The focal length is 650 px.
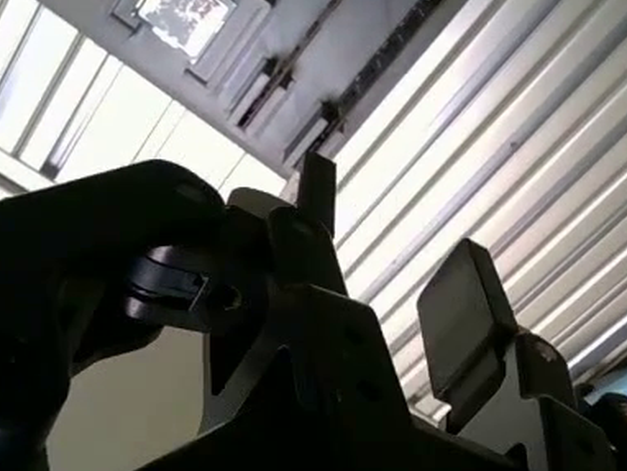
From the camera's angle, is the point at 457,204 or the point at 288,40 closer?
the point at 288,40

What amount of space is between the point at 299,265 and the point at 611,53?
290 millimetres

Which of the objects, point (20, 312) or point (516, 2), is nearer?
point (20, 312)

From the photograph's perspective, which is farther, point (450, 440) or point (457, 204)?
point (457, 204)

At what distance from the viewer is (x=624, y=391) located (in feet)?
1.269

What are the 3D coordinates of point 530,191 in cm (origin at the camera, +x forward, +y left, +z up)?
(36.8, -12.6, 2.6)

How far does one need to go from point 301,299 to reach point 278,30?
264mm

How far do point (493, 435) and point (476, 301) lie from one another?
1.40 inches

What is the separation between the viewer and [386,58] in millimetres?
332

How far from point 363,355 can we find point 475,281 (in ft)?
0.198

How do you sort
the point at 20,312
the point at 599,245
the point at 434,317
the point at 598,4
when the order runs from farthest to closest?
the point at 599,245 > the point at 598,4 > the point at 434,317 > the point at 20,312

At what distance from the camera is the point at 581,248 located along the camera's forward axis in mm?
385

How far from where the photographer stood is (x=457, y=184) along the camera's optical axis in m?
0.370

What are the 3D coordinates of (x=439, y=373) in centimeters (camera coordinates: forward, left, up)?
(13.7, -2.7, -3.0)

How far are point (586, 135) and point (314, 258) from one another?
0.290 metres

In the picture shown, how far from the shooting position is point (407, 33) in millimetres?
326

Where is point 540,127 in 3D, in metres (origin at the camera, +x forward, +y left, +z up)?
(0.350, -0.125, 0.059)

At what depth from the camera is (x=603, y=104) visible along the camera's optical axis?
0.342 m

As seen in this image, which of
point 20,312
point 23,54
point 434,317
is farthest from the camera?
point 23,54

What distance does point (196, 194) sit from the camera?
10.8 centimetres

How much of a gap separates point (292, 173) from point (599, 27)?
17.8 cm

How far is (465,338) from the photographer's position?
13.2cm

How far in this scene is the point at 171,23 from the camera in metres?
0.321
